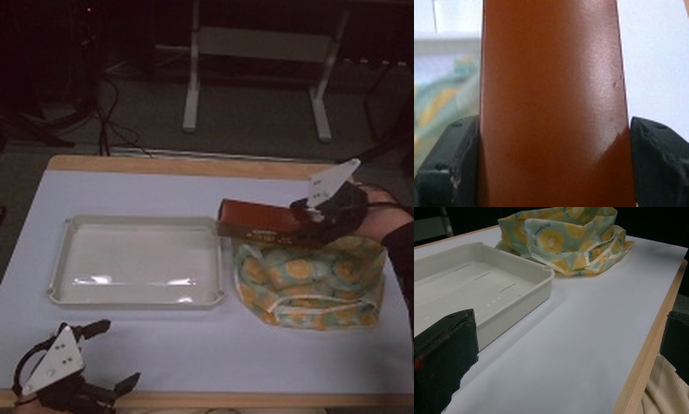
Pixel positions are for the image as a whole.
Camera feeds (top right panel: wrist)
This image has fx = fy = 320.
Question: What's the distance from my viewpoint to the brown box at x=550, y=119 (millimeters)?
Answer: 87

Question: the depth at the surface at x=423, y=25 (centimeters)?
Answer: 27.5

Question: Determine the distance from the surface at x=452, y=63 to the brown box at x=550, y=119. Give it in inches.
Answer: 8.3

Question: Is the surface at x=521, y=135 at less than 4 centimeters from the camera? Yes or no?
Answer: No

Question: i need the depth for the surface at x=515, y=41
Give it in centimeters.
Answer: 9.5

